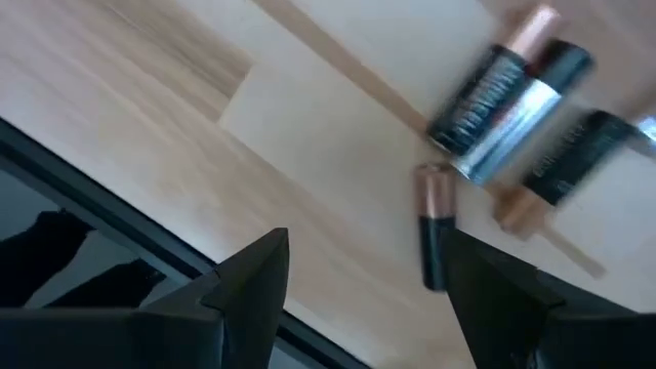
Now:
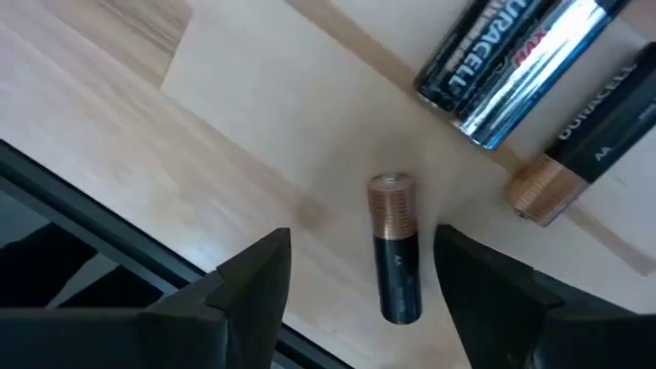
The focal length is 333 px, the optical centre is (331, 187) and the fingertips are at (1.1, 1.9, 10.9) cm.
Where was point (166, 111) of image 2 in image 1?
[220, 141]
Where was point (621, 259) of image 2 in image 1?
[580, 267]
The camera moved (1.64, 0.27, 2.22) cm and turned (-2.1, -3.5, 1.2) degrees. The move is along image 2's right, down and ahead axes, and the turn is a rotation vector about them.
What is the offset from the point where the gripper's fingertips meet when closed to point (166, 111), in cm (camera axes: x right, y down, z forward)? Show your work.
Match in image 1: (220, 141)
Lens distortion: small
Corrected for the turn = (220, 141) rotated by (2.1, 3.5, -1.2) degrees = (241, 132)
Parallax in x = 241 - 166 = 75 px
Pixels from centre = 241 - 331 = -90 px
Depth = (focal length · move right - pixels from centre · move ahead) / parallax = (333 · 1.64 - (-90) · 2.22) / 75 = (546.12 - (-199.8)) / 75 = 745.92 / 75 = 9.9 cm
Right of the camera = (x - centre x) · depth / focal length = (166 - 331) · 9.9 / 333 = -4.9 cm
Down from the camera = (y - centre y) · depth / focal length = (111 - 187) · 9.9 / 333 = -2.3 cm
From the fingertips = (right, down, depth) - fingertips = (-4.9, -2.3, 9.9) - (1.1, 1.9, 10.9) = (-6.0, -4.2, -1.0) cm
Between the fingers? no
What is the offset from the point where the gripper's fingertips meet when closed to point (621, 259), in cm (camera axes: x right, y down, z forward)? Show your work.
Match in image 1: (580, 267)
Lens distortion: small
Corrected for the turn = (580, 267) rotated by (2.1, 3.5, -1.2) degrees = (613, 252)
Parallax in x = 613 - 621 = -8 px, too small to triangulate
Estimated depth ≈ 9.9 cm
Right of the camera ≈ 8.8 cm
Down from the camera ≈ 2.2 cm
From the fingertips = (right, down, depth) - fingertips = (8.8, 2.2, 9.9) - (1.1, 1.9, 10.9) = (7.7, 0.3, -1.0) cm
Between the fingers? no
